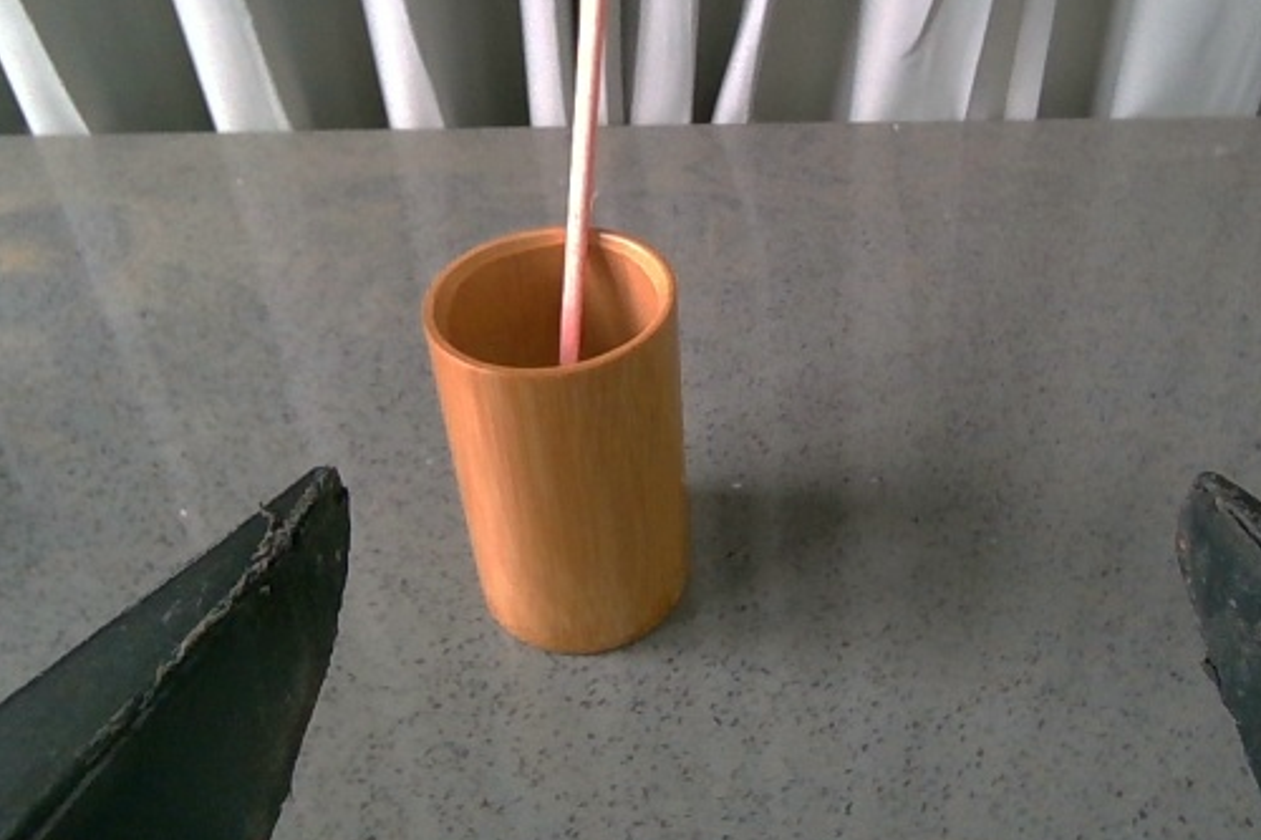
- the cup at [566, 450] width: 76 millimeters.
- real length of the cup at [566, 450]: 150 millimeters.
